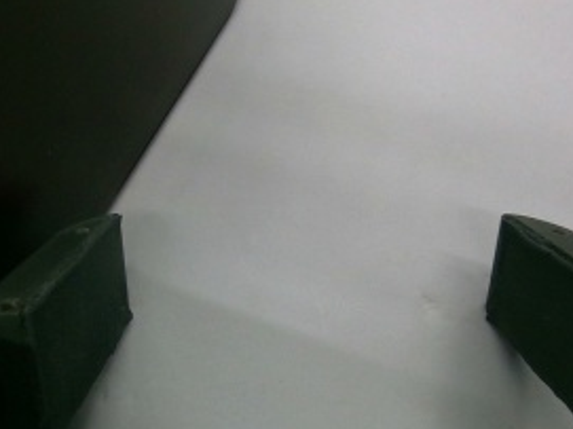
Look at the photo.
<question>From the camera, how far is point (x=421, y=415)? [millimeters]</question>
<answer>123</answer>
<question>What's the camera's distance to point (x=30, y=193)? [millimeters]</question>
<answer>117</answer>
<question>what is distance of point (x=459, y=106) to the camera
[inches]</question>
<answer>6.7</answer>
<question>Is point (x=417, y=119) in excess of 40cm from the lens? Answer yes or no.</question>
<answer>no</answer>
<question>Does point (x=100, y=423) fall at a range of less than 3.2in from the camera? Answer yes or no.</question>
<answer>no</answer>
